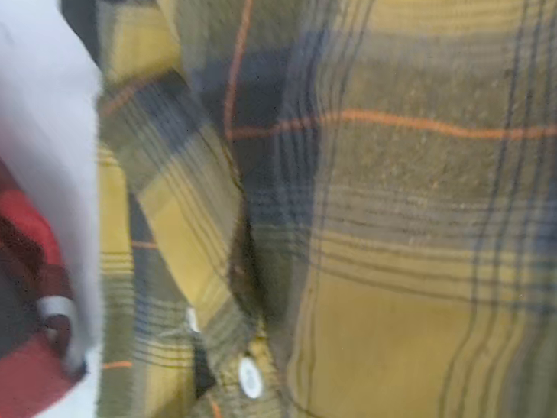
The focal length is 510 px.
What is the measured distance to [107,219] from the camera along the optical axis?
197 millimetres

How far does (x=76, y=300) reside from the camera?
232 mm

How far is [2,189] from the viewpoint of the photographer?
0.207m

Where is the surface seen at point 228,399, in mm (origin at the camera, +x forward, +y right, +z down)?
(170, -16, 55)

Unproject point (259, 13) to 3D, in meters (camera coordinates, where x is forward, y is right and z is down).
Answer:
(0.142, -0.006, -0.053)

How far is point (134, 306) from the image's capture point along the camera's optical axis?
0.198m

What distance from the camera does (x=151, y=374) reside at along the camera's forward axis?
0.197 meters

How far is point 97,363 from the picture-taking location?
0.228 meters

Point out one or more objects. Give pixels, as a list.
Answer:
- rumpled yellow plaid shirt (514, 192)

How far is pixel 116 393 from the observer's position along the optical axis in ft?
0.667

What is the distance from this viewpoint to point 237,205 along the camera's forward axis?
0.158 meters
